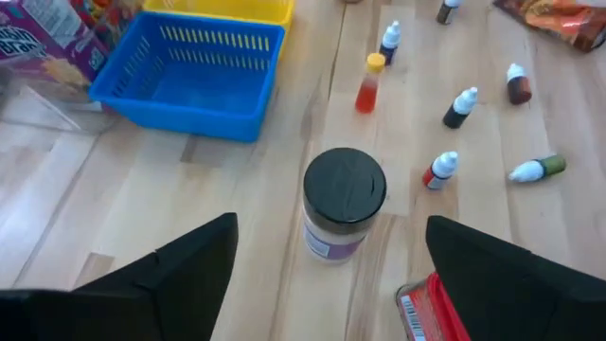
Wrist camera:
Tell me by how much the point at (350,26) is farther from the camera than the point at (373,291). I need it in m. Around 0.133 m
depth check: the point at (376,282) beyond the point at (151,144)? No
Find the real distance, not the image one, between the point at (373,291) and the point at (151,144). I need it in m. Around 0.249 m
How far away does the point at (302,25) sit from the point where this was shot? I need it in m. Around 0.378 m
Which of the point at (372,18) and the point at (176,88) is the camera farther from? The point at (372,18)
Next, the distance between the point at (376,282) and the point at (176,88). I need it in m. Around 0.281 m
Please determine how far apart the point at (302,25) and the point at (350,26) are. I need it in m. Around 0.060 m
